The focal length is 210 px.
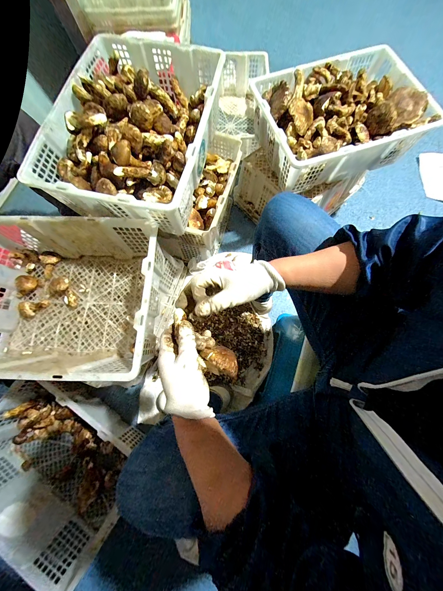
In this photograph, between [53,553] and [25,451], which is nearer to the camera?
[53,553]

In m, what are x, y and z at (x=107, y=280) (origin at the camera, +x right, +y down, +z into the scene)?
(-0.337, -0.047, 0.647)

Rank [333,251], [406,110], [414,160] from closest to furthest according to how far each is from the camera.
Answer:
1. [333,251]
2. [406,110]
3. [414,160]

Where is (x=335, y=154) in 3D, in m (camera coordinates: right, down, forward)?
(0.307, -0.378, 0.541)

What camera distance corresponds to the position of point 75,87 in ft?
1.642

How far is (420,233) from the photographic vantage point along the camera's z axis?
26.1 centimetres

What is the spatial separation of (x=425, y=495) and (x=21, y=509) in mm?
1008

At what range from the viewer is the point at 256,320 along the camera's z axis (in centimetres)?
82.7

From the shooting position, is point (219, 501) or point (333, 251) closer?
point (219, 501)

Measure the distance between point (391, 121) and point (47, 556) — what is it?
1529mm

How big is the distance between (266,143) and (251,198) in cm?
19.6

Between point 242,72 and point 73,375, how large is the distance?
1.489 meters

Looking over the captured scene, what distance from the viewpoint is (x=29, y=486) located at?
0.735 meters

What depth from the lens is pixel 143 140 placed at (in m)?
0.484

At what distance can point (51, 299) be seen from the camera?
640 mm

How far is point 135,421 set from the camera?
2.639 ft

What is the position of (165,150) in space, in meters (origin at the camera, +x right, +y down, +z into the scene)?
(-0.127, -0.333, 0.476)

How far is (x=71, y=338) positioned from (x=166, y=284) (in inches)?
12.11

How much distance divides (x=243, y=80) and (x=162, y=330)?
4.400ft

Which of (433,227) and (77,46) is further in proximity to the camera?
(77,46)

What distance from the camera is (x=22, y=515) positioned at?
66.2cm

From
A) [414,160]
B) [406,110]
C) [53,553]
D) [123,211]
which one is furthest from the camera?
[414,160]

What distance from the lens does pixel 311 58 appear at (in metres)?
1.490
